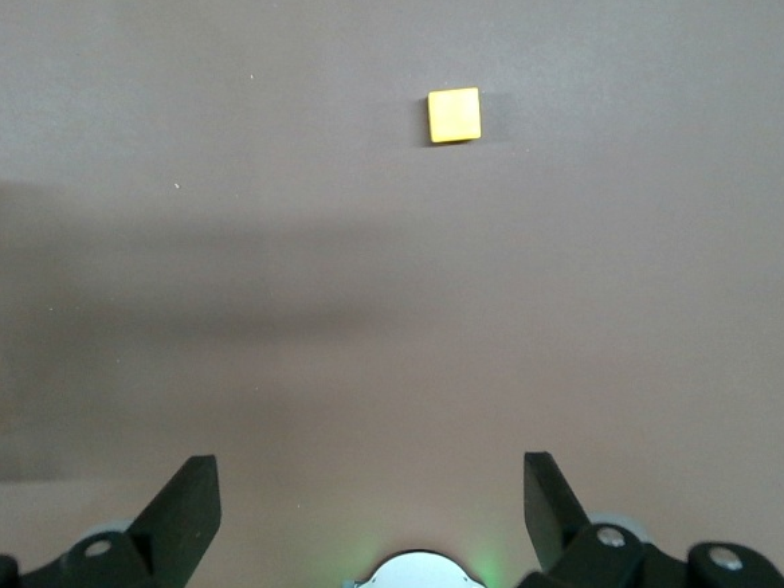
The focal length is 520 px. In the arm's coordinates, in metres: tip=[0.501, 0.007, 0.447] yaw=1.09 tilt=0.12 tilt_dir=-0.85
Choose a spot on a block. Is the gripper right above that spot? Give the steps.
Block: pixel (454, 116)
Going straight down, the gripper lands at: (409, 236)
Error right in the picture ≈ 0.049 m
Error up in the picture ≈ 0.131 m
Picture right, in the arm's axes = (cos(yaw), sin(yaw)) = (cos(1.09), sin(1.09)) = (0.462, 0.887)
Picture up, in the arm's axes = (-sin(yaw), cos(yaw)) = (-0.887, 0.462)
Move = error right · picture right + error up · picture up = 0.049 · (0.462, 0.887) + 0.131 · (-0.887, 0.462) = (-0.094, 0.104) m
Target = tip + move = (0.501, 0.007) + (-0.094, 0.104) = (0.407, 0.111) m
Distance to move = √((-0.094)² + 0.104²) = 0.140 m
Lined up (within 0.02 m)? 0.140 ≥ 0.02, so no
